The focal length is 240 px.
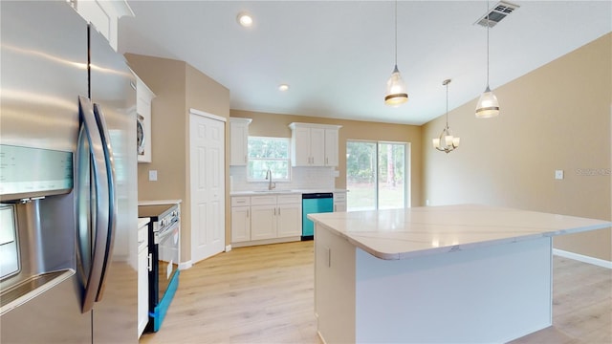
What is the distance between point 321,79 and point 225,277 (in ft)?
9.90

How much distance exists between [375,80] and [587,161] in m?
3.03

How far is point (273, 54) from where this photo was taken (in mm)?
2980

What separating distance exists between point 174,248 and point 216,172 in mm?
1384

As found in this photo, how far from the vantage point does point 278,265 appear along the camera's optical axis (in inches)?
125

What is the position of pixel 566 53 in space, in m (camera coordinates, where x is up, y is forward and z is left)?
(1.65, 3.36, -3.64)

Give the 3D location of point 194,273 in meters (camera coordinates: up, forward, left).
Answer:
(-1.22, 2.88, 1.34)

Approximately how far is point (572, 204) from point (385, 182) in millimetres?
3088

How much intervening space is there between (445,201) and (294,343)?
16.1ft

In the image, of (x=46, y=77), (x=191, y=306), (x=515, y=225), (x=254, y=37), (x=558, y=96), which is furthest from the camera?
(x=558, y=96)

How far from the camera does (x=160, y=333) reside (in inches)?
72.1

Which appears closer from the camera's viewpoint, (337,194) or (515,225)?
(515,225)

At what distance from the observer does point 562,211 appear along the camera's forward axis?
345cm

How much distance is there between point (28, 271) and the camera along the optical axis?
0.67 meters

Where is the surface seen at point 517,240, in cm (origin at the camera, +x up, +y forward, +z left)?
(-36, 128, -113)

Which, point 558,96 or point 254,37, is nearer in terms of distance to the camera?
point 254,37

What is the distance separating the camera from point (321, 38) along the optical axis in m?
2.77

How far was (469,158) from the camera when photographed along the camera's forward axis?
4.88 m

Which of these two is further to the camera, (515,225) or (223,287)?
(223,287)

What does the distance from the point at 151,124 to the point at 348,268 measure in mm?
2857

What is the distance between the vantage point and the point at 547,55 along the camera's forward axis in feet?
11.2

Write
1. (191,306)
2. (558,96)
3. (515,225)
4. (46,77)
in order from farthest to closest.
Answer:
(558,96)
(191,306)
(515,225)
(46,77)

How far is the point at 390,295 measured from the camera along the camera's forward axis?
4.59 ft
